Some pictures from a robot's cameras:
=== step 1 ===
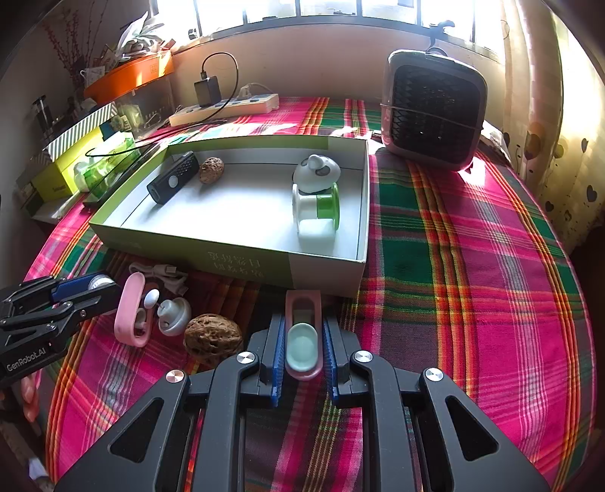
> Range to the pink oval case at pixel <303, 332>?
~10.4 cm
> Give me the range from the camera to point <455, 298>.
~12.6 cm
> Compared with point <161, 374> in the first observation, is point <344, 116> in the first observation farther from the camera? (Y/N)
Y
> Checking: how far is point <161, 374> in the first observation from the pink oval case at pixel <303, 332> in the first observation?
~9.3 cm
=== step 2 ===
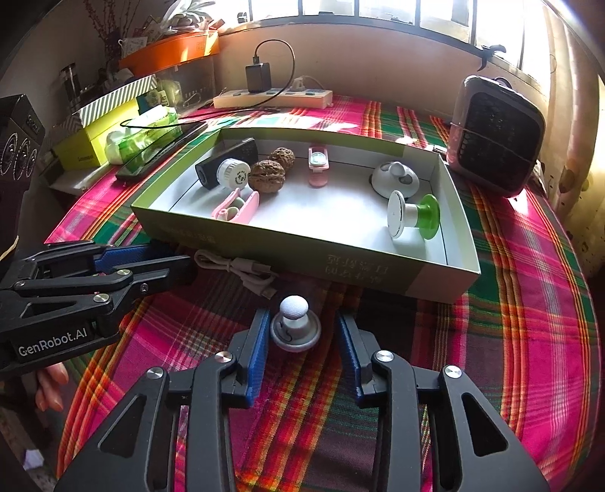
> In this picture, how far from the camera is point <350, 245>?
~11.0 cm
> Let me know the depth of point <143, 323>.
~12.3 cm
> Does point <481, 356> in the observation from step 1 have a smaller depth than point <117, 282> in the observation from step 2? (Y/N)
N
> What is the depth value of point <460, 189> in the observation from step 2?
~20.7 cm
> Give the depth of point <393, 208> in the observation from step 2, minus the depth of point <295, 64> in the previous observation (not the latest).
-26.5 cm
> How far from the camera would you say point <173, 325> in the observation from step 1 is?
~11.3 cm
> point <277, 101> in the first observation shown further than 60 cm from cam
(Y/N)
N
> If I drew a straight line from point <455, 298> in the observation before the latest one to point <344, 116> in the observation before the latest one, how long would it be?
~34.7 cm
